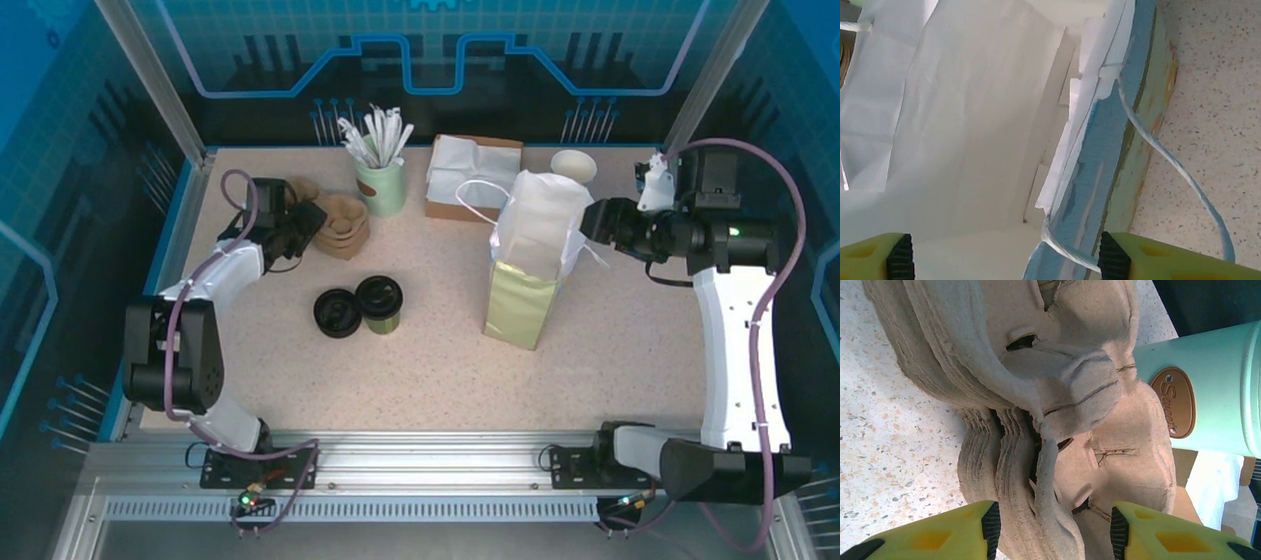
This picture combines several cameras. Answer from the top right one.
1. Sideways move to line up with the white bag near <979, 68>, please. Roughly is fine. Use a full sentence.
With respect to the gripper tips, the lateral displacement of the white bag near <979, 68> is 2 cm left.
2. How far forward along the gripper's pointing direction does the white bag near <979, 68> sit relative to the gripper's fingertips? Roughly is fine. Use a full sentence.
Looking down the gripper's axis, the fingertips are behind the white bag near <979, 68> by 22 cm.
